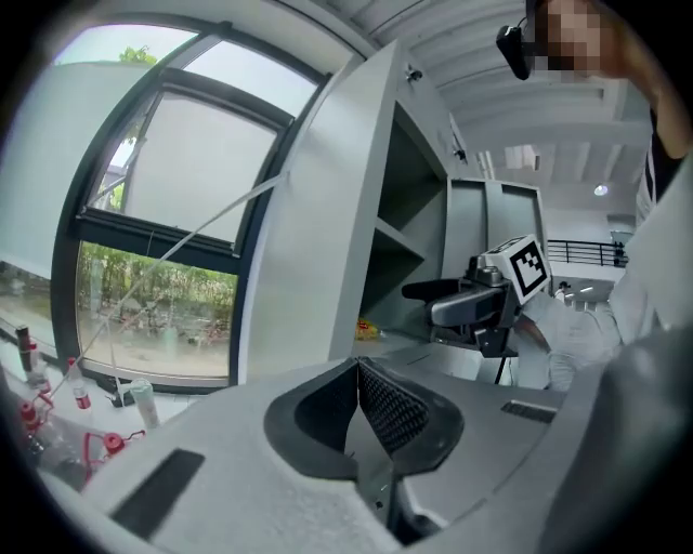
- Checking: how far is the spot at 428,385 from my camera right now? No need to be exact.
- 0.07 m
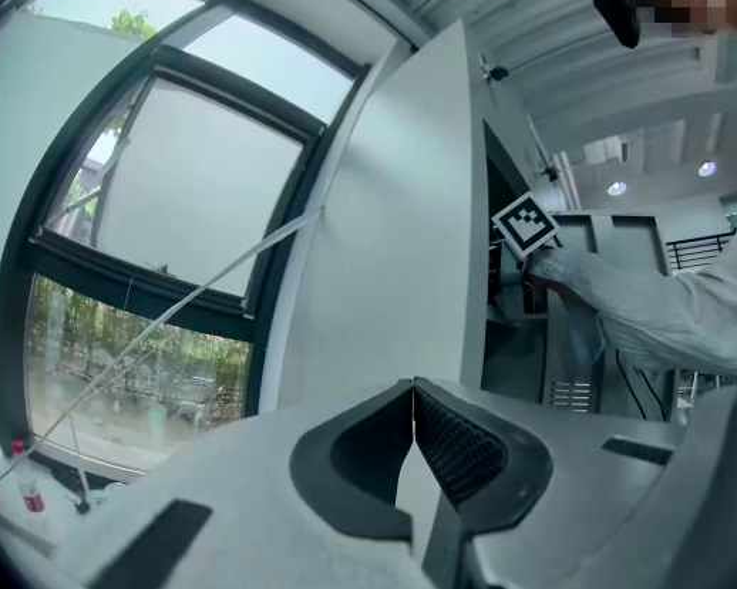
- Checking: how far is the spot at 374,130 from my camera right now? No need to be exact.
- 0.39 m
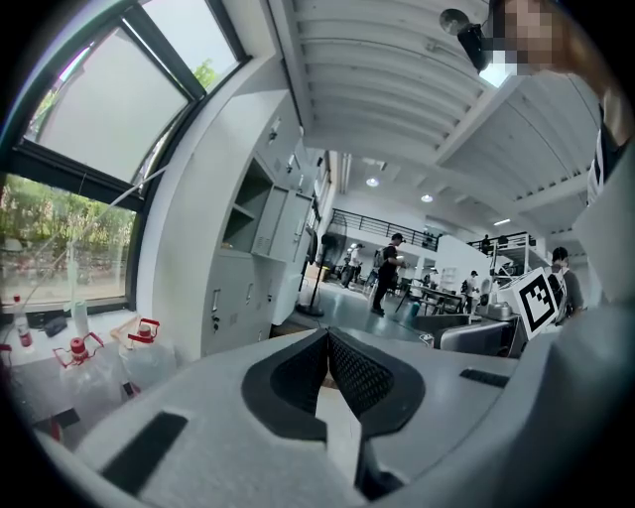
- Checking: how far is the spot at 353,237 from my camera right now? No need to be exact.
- 4.34 m
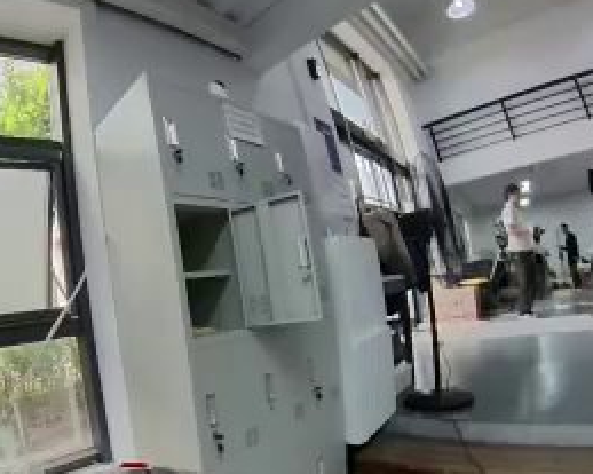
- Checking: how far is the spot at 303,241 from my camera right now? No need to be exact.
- 1.18 m
